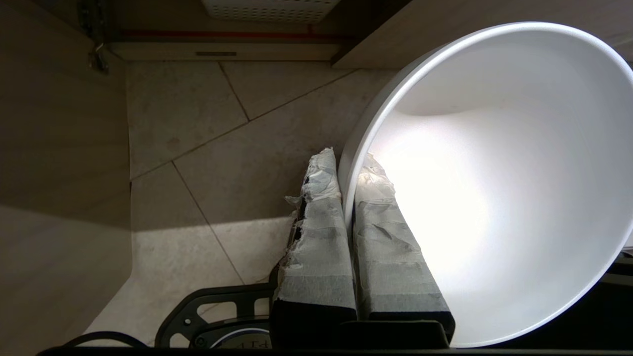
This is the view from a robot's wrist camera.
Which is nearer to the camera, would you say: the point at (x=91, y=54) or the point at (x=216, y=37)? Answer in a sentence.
That would be the point at (x=91, y=54).

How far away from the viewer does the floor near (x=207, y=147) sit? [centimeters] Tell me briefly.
Estimated at 69.0 cm.

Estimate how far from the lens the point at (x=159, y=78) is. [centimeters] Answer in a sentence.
The point at (x=159, y=78) sits about 65.3 cm away.

